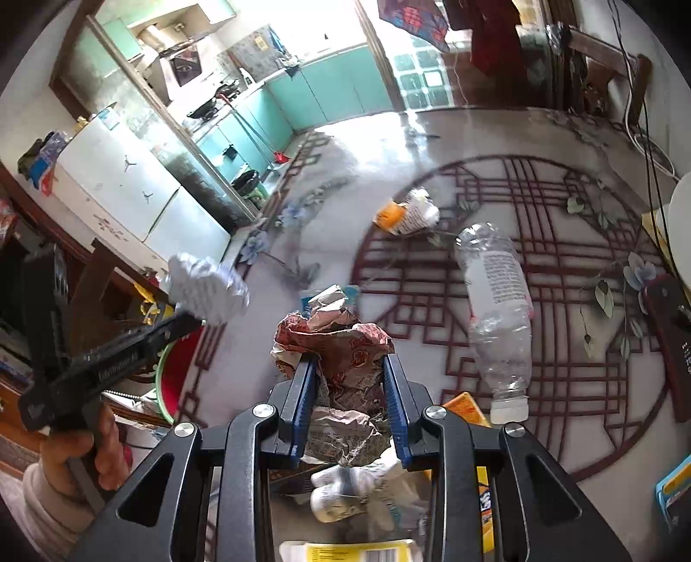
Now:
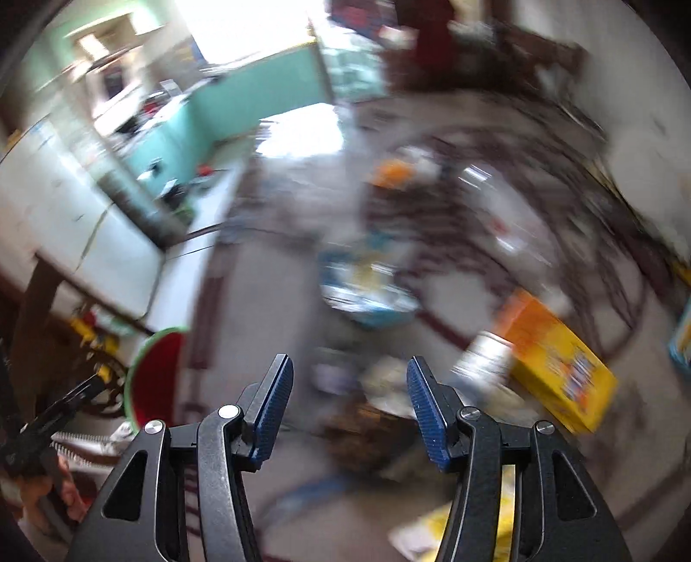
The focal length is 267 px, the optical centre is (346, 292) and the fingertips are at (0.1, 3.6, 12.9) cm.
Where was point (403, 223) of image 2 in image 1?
[391, 274]
